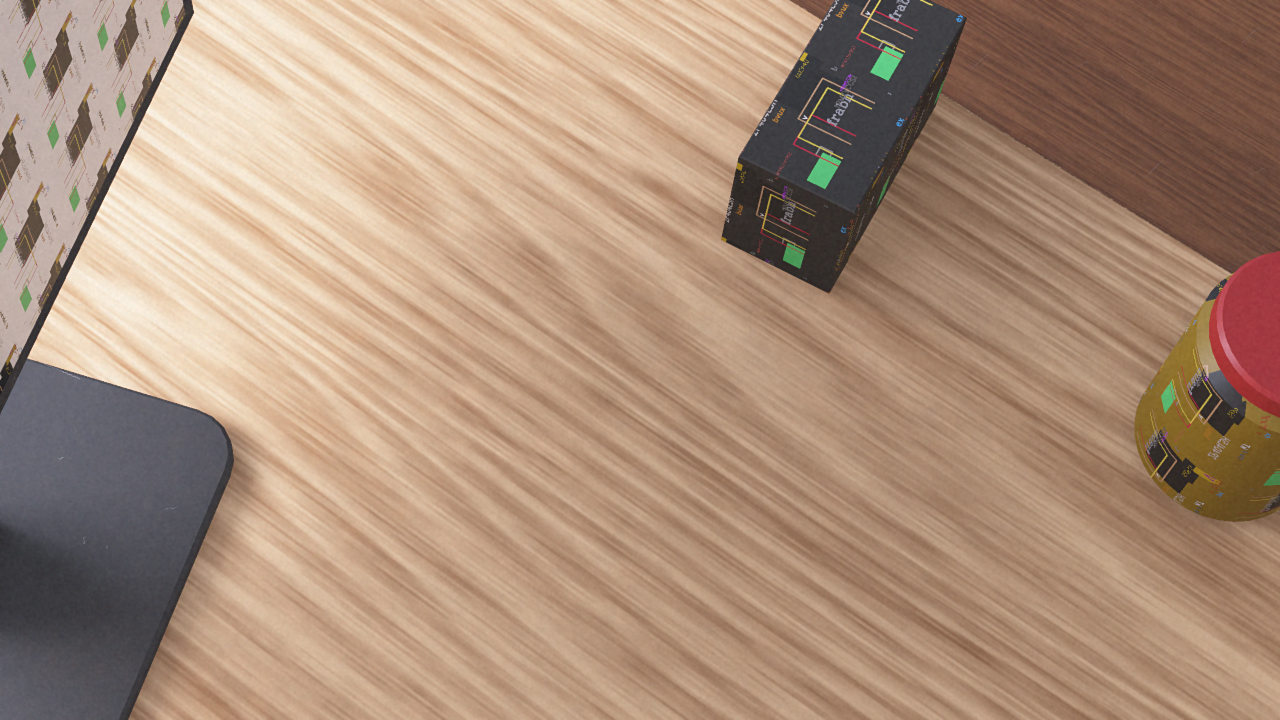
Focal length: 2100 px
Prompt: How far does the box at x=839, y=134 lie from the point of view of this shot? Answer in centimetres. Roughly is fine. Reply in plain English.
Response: The camera sees the box at x=839, y=134 at a depth of 101 cm.

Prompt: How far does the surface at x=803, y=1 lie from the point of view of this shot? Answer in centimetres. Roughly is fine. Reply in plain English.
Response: The camera sees the surface at x=803, y=1 at a depth of 202 cm.

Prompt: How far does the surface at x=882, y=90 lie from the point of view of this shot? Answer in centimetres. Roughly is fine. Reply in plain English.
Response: The camera sees the surface at x=882, y=90 at a depth of 102 cm.

